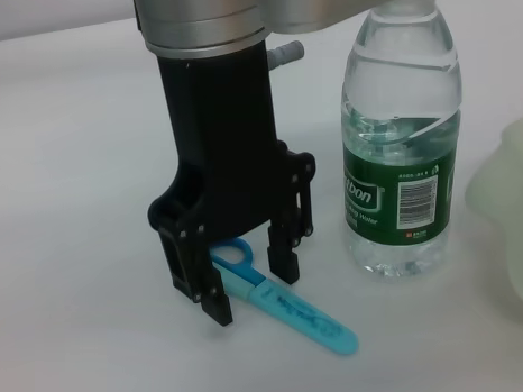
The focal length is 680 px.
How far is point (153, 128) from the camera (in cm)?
55.4
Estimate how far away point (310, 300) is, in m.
0.384
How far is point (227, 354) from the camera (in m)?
0.359
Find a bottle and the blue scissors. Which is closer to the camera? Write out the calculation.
Bottle: pixel (403, 81), depth ≈ 32.1 cm
Blue scissors: pixel (244, 282), depth ≈ 38.9 cm
Comparison: 32.1 < 38.9
Closer to the camera: bottle
